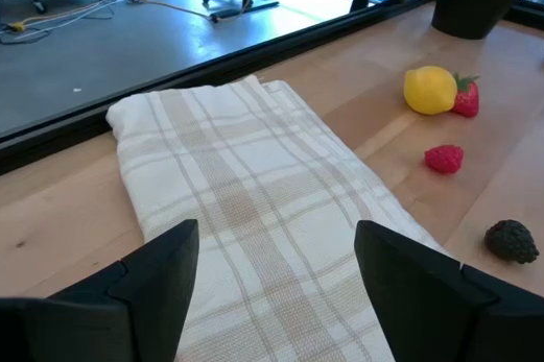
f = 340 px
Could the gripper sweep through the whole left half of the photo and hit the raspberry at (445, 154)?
no
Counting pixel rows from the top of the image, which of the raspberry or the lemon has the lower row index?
the lemon
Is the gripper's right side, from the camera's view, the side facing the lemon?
yes
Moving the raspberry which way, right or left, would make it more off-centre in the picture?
right
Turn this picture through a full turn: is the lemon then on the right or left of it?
right
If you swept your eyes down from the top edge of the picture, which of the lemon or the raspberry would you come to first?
the lemon
